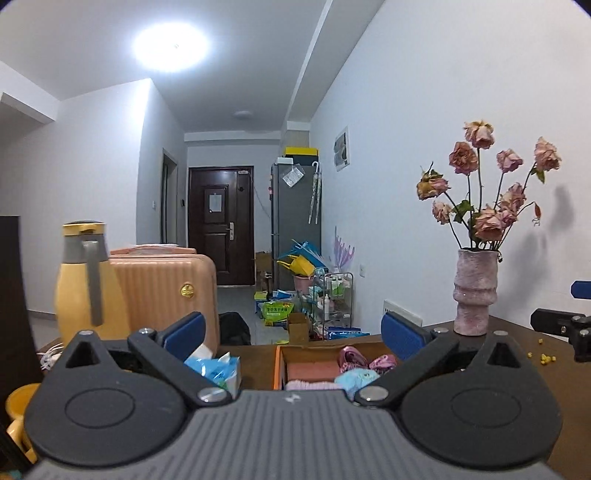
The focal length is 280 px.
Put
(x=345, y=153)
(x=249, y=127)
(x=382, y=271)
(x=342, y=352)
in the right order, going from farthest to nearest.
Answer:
(x=249, y=127) > (x=345, y=153) > (x=382, y=271) > (x=342, y=352)

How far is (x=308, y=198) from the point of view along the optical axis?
3207 mm

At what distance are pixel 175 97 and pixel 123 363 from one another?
3.754 meters

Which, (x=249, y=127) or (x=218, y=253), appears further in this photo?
(x=218, y=253)

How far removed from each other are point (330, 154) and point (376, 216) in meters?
1.235

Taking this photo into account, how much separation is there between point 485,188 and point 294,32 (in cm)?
206.5

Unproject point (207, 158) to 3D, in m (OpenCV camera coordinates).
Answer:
(-1.582, -1.590, 4.673)

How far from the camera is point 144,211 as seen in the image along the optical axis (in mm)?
2718

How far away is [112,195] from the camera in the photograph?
236.7 cm

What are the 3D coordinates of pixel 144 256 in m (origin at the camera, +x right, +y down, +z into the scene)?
(-0.311, 0.020, 0.512)

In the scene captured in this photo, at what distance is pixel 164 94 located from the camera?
2.806 m

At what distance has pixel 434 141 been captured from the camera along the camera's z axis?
1086 mm

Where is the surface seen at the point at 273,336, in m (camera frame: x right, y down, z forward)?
(-0.202, 0.885, 2.618)

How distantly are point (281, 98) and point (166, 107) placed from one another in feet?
5.149

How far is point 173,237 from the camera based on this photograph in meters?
3.968

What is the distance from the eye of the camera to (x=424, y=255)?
1.245 meters

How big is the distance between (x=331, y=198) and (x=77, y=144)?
9.729 feet

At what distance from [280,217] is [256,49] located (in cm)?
188.0

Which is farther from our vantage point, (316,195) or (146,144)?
(316,195)

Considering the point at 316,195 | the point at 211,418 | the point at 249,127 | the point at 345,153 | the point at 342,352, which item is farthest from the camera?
the point at 249,127

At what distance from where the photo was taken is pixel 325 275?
223.3 centimetres

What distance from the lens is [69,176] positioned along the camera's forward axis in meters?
2.246

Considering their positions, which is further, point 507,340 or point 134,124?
point 134,124
